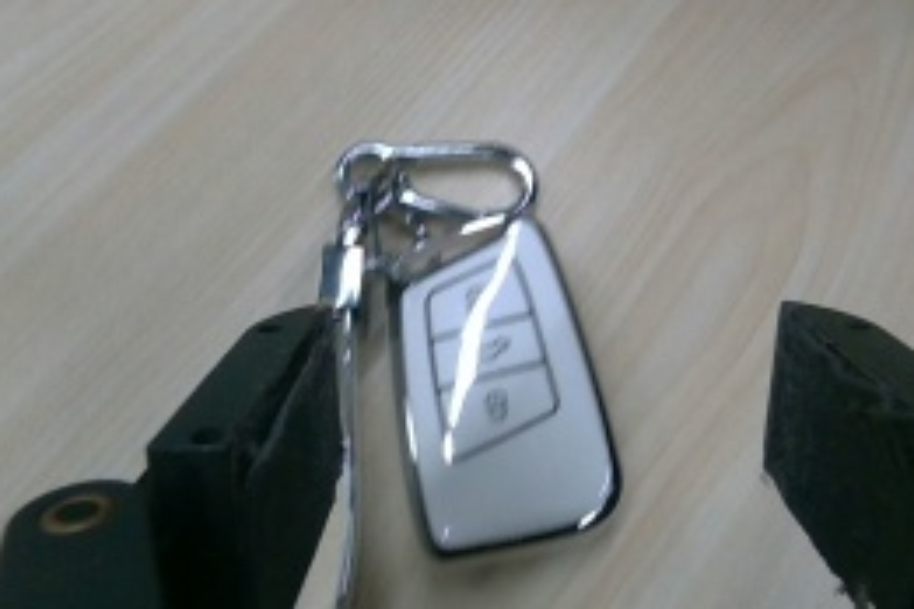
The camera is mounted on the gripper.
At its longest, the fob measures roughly 5.7 cm.
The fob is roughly 3.6 cm across.
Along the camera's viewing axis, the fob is 14.0 cm out.
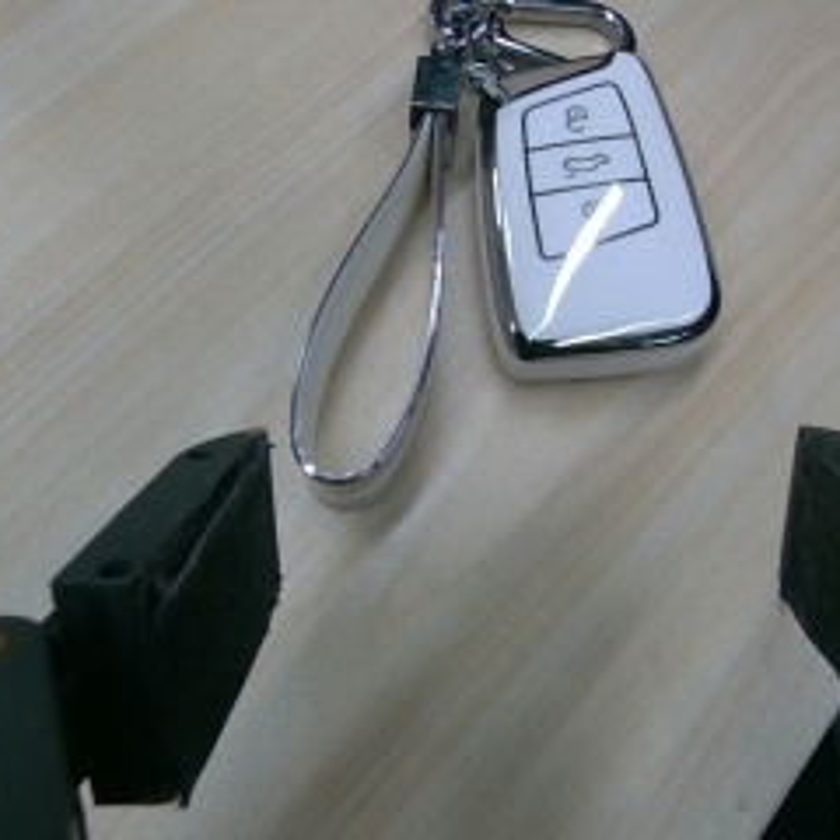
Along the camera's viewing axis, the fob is 13.3 cm out.
